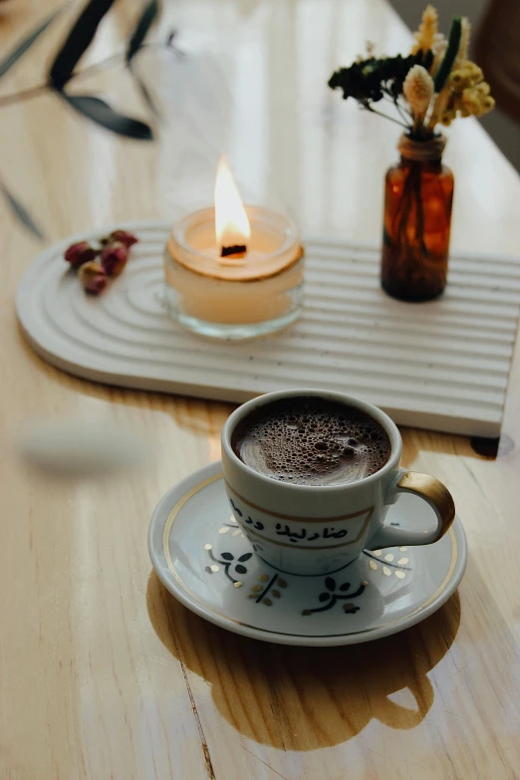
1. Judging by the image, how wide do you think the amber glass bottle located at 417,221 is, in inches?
Something like 1.3in.
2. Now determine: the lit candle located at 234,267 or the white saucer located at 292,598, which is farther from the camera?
The lit candle, I'd say.
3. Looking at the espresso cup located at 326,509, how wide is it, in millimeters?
I'd estimate 64mm.
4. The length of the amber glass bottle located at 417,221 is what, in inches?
Best guess, 3.1in.
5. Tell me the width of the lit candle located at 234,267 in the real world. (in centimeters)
Close to 6.8cm.
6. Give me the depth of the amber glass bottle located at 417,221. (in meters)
About 0.698m.
